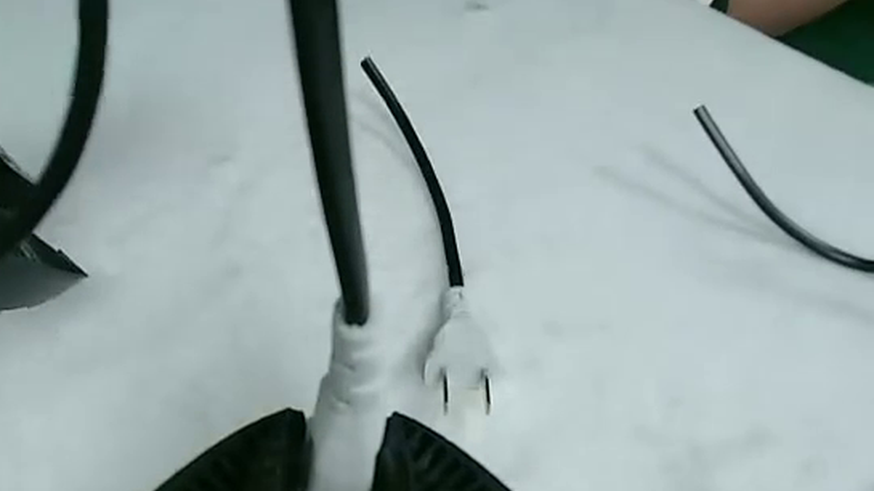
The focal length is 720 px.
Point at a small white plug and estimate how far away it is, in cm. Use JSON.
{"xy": [462, 360], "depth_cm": 22.7}
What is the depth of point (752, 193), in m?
0.29
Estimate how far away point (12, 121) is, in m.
0.31
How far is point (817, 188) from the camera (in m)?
0.32
